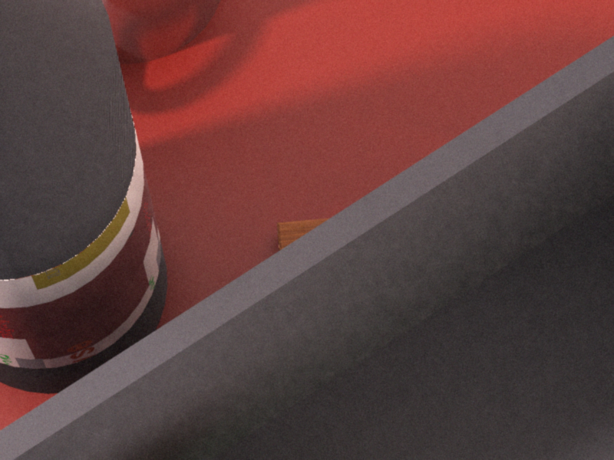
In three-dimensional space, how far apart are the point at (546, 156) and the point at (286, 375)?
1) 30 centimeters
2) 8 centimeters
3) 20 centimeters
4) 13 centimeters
4)
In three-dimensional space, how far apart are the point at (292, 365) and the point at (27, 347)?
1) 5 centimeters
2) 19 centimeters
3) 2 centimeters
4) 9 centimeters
4)
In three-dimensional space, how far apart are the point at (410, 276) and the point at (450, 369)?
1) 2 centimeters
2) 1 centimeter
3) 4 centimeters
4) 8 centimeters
4)
